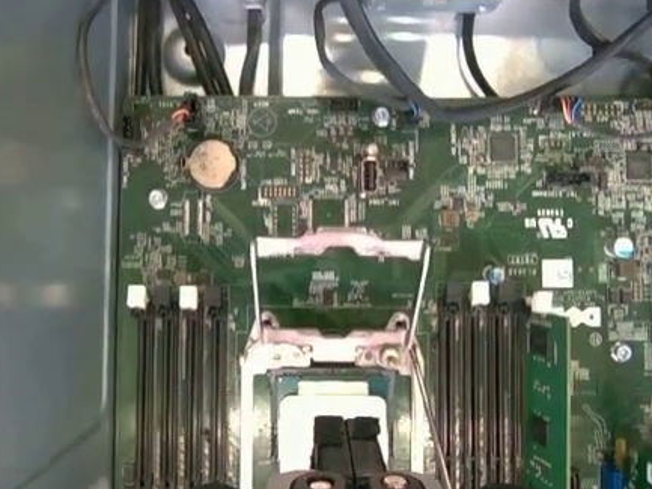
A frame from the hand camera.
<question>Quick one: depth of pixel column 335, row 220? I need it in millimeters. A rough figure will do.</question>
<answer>252</answer>
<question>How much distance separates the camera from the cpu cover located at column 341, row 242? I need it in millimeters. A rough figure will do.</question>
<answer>247</answer>
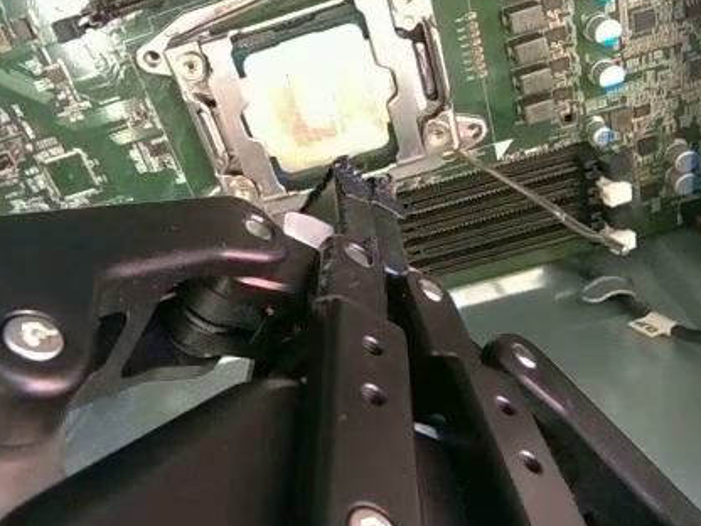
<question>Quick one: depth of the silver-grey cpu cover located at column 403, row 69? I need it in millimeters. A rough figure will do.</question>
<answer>210</answer>
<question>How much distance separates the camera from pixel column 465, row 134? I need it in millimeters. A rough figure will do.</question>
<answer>231</answer>
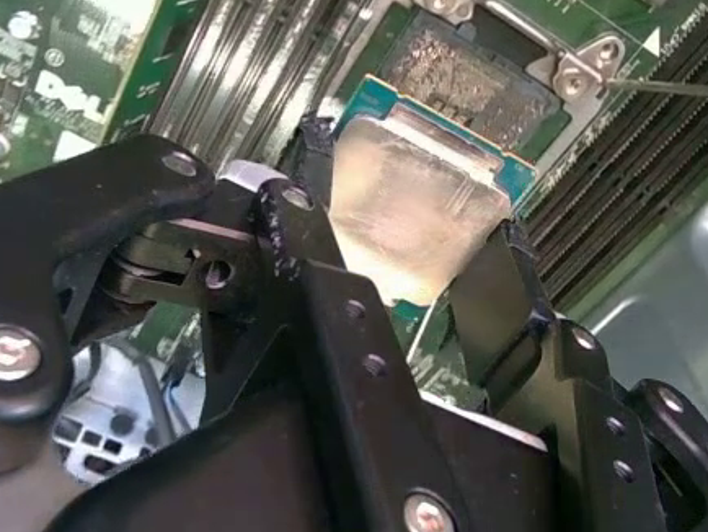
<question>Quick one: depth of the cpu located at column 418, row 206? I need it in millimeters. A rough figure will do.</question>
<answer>145</answer>
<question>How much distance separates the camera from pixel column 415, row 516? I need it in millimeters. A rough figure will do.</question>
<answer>62</answer>
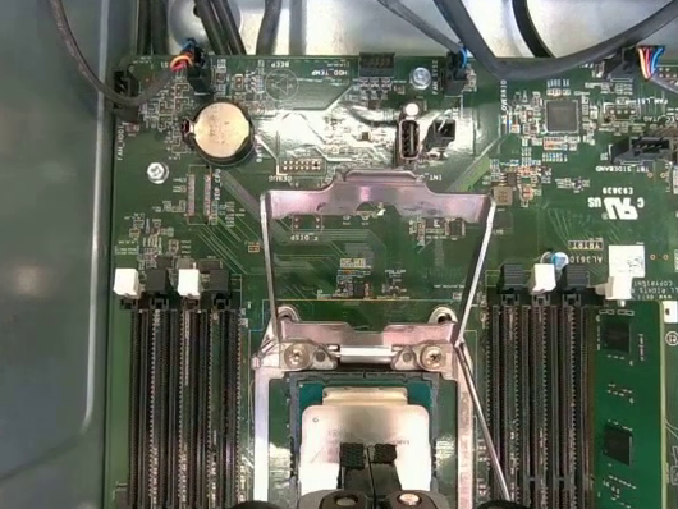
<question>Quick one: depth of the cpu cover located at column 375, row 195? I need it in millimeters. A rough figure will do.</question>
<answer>173</answer>
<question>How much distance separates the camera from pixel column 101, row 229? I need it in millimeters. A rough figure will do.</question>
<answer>177</answer>
